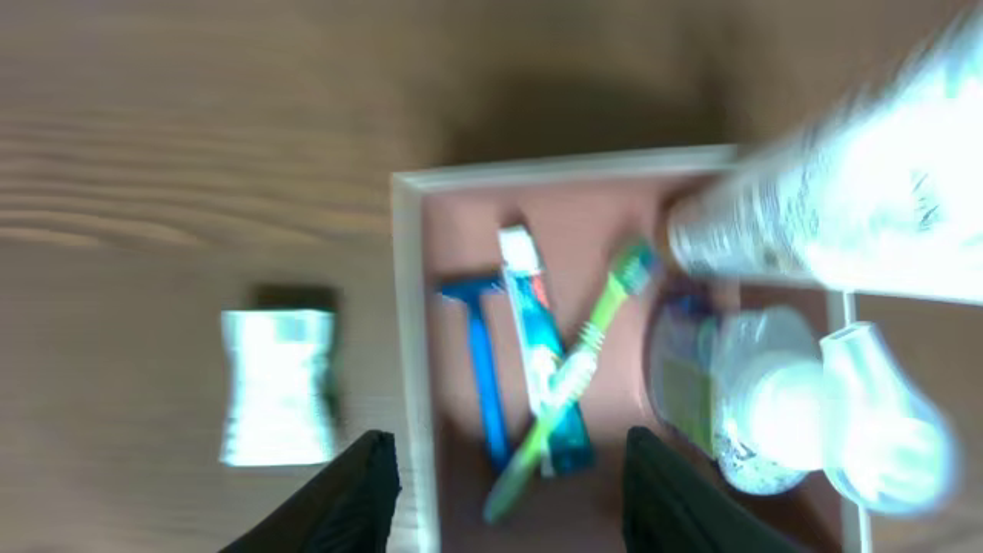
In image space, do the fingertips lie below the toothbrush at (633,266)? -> yes
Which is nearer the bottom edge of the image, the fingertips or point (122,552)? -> point (122,552)
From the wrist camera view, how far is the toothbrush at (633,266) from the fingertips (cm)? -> 22.7 cm
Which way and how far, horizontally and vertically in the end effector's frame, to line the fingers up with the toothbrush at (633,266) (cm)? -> 8.4 cm to the right and 5.5 cm down
